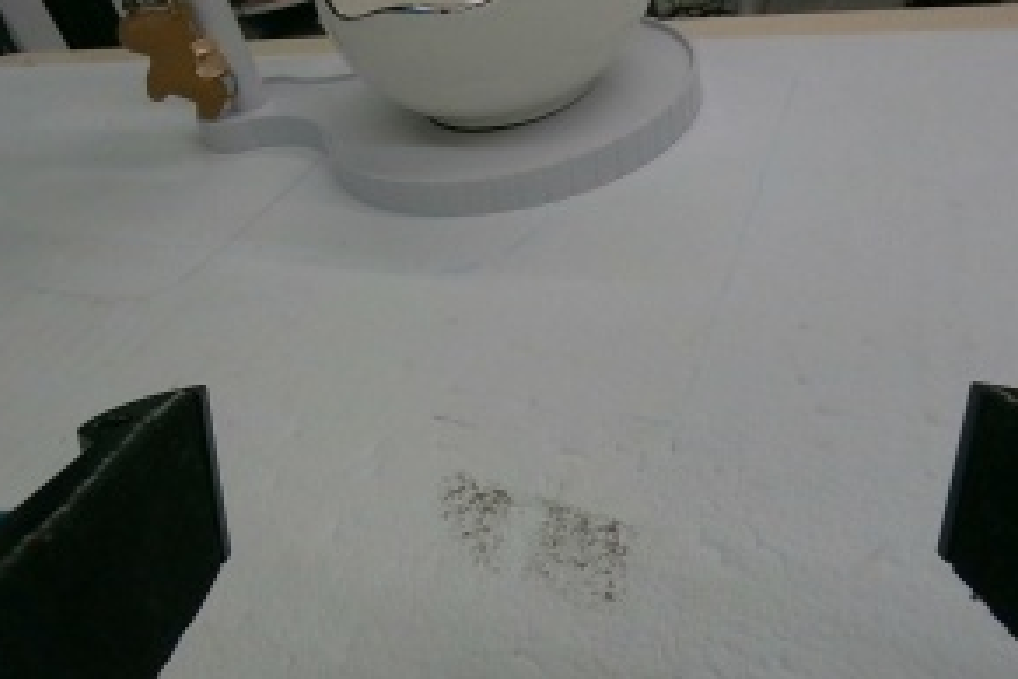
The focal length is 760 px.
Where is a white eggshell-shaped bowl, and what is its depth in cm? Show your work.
Pixel: (481, 43)
Edges: (341, 47), (617, 47)
Span in the image = 617 − 341 = 276 px
Physical span ≈ 10.5 cm
Distance from the camera = focal length × physical span / span in the image = 760 × 10.5 / 276 = 28.9 cm
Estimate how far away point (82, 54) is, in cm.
62.1
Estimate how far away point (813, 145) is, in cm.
28.2
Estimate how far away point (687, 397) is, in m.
0.204
